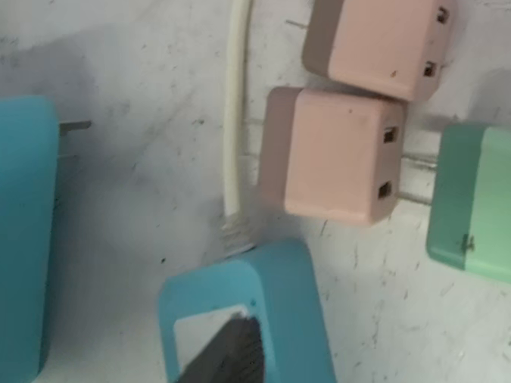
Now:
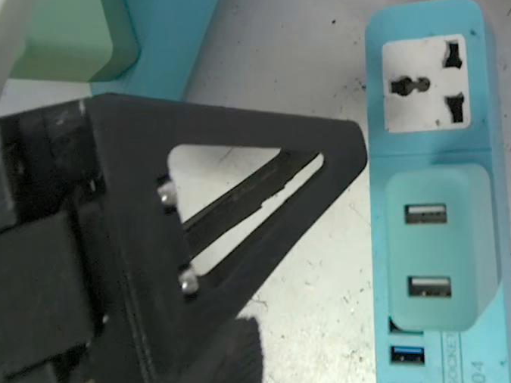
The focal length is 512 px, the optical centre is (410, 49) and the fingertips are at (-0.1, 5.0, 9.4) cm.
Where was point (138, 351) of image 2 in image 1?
out of view
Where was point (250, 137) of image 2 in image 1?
out of view
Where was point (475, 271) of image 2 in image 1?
out of view
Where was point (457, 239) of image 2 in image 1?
out of view
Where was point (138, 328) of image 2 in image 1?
out of view
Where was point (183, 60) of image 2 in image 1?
[23, 337]
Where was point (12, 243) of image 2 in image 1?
out of view
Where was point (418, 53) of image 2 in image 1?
[205, 330]
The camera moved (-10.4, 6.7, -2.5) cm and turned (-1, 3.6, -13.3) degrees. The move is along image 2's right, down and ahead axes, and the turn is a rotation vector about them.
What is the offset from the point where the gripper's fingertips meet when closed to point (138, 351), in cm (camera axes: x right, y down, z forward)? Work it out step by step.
Same point in image 1: out of view, so can't triangulate
Depth ≈ 11.6 cm
Right of the camera ≈ -6.2 cm
Down from the camera ≈ 6.4 cm
From the fingertips = (right, down, depth) - fingertips = (-6.2, 6.4, 11.6) - (-0.1, 5.0, 9.4) = (-6.1, 1.4, 2.2) cm
Between the fingers? no
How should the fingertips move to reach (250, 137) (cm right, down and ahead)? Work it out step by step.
Same point in image 1: out of view, so can't triangulate
Depth ≈ 14.4 cm
Right of the camera ≈ -4.5 cm
Down from the camera ≈ 2.3 cm
From the fingertips = (right, down, depth) - fingertips = (-4.5, 2.3, 14.4) - (-0.1, 5.0, 9.4) = (-4.4, -2.7, 5.0) cm
Between the fingers? no
